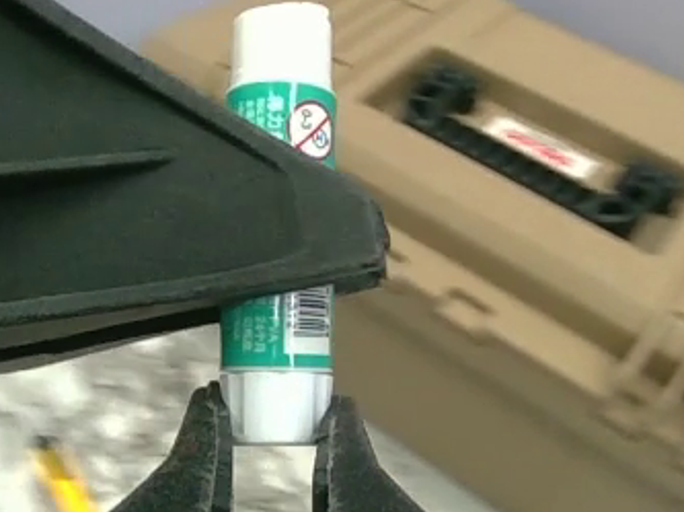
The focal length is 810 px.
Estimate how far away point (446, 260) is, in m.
0.394
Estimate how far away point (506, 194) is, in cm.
39.1
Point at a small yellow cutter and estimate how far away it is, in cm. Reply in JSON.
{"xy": [56, 469], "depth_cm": 50.4}
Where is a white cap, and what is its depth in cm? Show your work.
Pixel: (284, 38)
Opposite edges: (233, 43), (332, 45)
Size in the image = √((332 - 233)² + (45 - 43)²) = 99 px
Real size ≈ 1.7 cm
Depth = focal length × real size / size in the image = 810 × 1.7 / 99 = 13.9 cm
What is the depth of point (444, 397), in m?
0.469
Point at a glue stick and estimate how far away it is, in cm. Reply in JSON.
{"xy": [274, 336], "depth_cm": 13.3}
